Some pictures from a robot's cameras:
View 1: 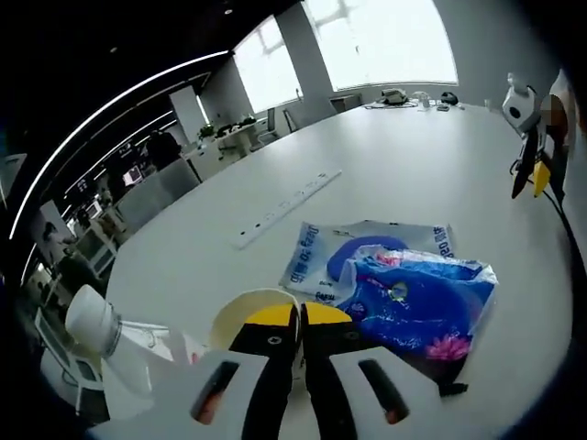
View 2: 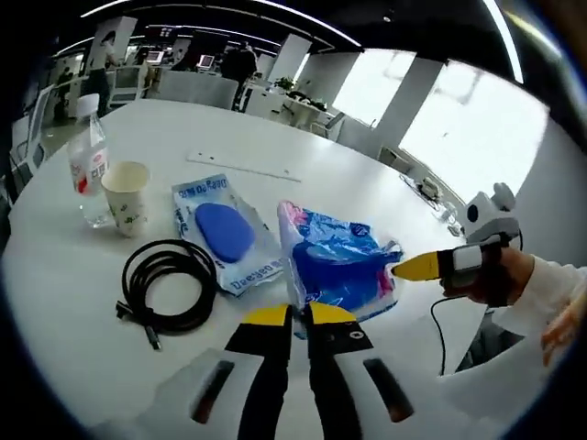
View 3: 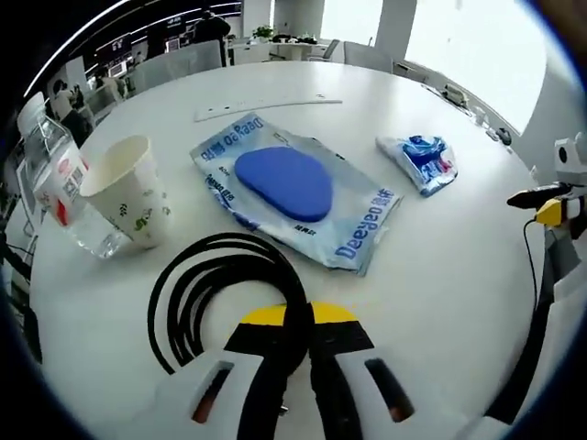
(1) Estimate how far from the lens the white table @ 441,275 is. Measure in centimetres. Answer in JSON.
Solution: {"estimate_cm": 14.1}
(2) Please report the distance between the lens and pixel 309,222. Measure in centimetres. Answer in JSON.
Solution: {"estimate_cm": 15.9}
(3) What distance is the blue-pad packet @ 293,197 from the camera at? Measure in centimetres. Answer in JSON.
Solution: {"estimate_cm": 16.7}
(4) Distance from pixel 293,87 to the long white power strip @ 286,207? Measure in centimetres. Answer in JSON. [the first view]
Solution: {"estimate_cm": 330.3}
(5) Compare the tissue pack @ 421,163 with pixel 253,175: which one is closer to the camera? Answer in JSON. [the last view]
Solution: {"estimate": "pixel 253,175"}
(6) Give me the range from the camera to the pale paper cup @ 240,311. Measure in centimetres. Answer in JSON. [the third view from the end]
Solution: {"estimate_cm": 12.4}
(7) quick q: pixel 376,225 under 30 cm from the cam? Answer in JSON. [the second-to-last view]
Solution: {"estimate": false}
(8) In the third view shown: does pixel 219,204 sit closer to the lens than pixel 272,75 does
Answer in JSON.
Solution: {"estimate": true}
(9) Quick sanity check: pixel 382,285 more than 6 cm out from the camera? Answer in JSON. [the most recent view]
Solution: {"estimate": true}
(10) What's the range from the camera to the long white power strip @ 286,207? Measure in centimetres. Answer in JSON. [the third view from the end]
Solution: {"estimate_cm": 38.6}
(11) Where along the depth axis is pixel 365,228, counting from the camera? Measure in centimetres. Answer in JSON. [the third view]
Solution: {"estimate_cm": 14.2}
